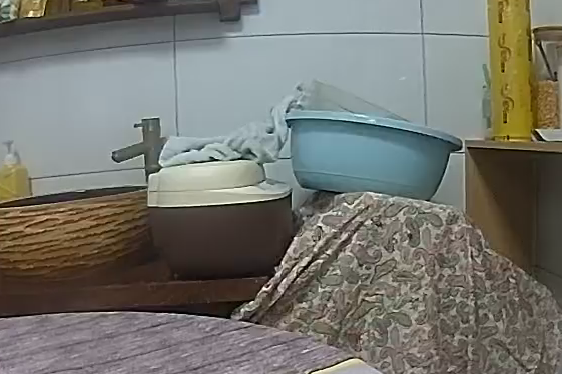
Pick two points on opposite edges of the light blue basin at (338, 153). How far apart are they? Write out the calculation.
Physical size ≈ 28.9 cm
Edges: (291, 147), (447, 161)
Size in the image = √((447 − 291)² + (161 − 147)²) = 157 px
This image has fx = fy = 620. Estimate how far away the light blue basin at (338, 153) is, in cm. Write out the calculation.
Distance from the camera = focal length × physical size ÷ size in the image = 620 × 28.9 ÷ 157 = 114.1 cm
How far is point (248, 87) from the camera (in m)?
1.372
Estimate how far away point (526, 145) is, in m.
1.110
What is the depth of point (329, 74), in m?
1.392
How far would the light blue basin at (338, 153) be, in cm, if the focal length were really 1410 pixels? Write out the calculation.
Distance from the camera = focal length × physical size ÷ size in the image = 1410 × 28.9 ÷ 157 = 259.5 cm
